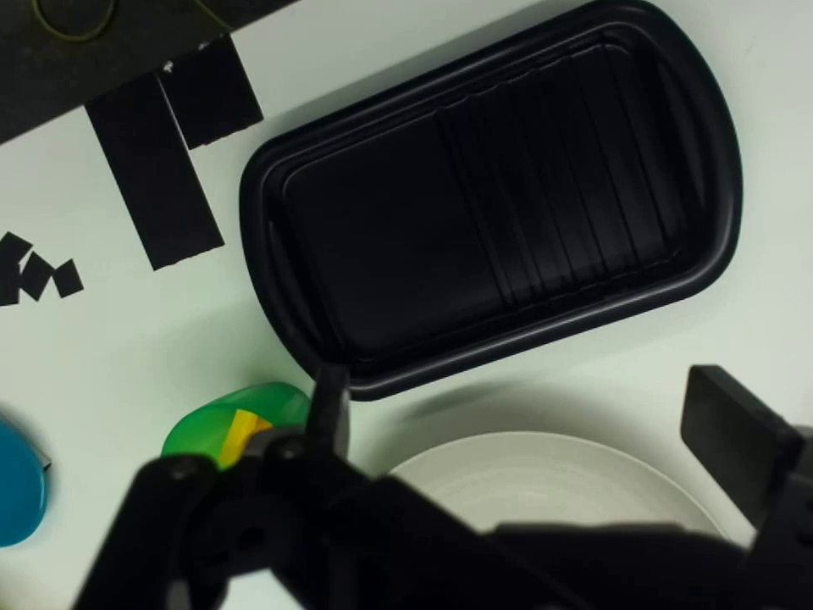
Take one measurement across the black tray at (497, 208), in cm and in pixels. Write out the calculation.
Real size ≈ 25.3 cm
Edge pixels: (261, 301), (728, 114)
Size in the image = √((728 - 261)² + (301 - 114)²) = 503 px
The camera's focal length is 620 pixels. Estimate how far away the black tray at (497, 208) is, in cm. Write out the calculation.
Depth = focal length × real size / size in the image = 620 × 25.3 / 503 = 31.2 cm
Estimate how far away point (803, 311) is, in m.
0.336
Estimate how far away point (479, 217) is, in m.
0.345
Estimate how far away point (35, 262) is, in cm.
39.0
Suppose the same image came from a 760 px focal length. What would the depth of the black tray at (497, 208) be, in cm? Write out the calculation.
Depth = focal length × real size / size in the image = 760 × 25.3 / 503 = 38.2 cm
